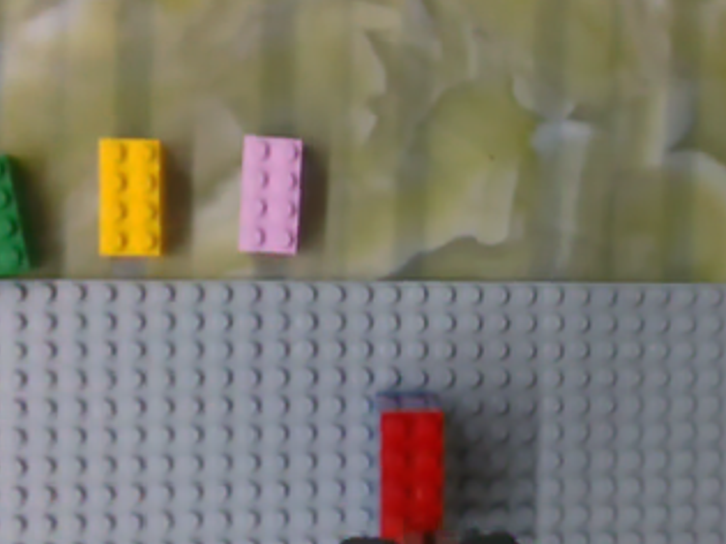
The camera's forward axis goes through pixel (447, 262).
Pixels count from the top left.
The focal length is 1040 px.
**position of the grey baseplate wrt camera, x right, y down, z forward, units mm?**
(-121, 53, 289)

